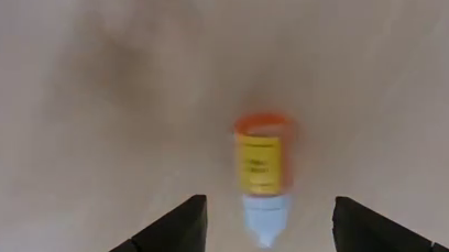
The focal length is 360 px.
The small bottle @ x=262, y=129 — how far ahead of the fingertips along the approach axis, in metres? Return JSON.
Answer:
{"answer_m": 0.030}
